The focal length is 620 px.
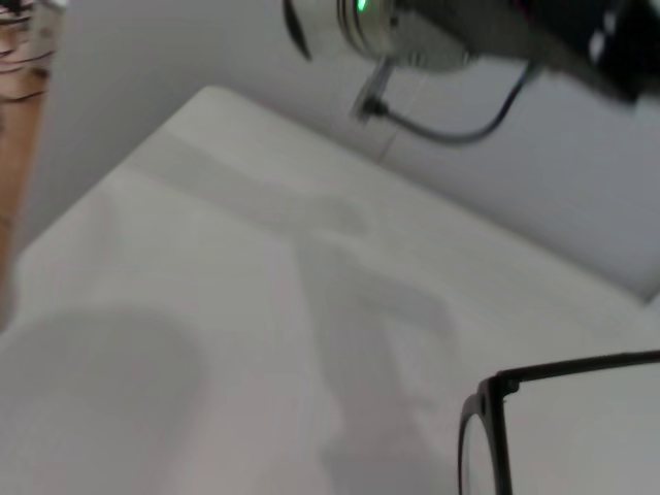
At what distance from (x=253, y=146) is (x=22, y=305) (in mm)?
302

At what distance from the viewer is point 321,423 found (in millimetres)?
395

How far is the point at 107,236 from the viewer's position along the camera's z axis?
0.45m

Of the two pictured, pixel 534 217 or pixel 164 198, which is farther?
pixel 534 217

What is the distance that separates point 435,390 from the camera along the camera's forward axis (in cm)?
47.0

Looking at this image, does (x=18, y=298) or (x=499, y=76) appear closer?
(x=18, y=298)

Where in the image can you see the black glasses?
(494, 405)

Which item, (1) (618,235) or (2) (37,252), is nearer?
(2) (37,252)

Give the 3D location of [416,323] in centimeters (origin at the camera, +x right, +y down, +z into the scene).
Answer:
(6.7, 6.3, 52.7)

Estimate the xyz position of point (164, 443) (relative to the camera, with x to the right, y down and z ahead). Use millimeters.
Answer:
(-95, 107, 345)

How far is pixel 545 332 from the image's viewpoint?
61.8cm

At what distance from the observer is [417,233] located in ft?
2.13

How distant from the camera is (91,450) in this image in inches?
12.73

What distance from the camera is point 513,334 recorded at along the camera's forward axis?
58.7 cm

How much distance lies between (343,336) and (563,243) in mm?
369

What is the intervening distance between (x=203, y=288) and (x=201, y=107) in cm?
25.6

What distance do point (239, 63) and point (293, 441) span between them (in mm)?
407

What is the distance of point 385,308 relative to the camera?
0.52 m
